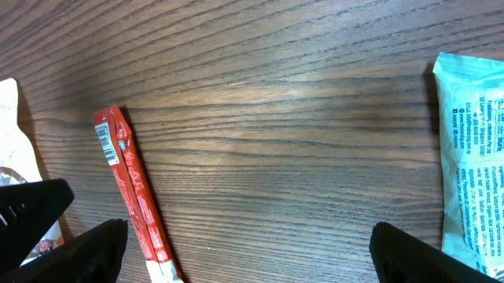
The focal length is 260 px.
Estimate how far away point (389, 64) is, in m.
0.127
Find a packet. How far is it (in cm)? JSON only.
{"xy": [111, 126], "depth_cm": 18.8}
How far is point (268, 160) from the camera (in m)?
0.160
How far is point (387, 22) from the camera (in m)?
0.123
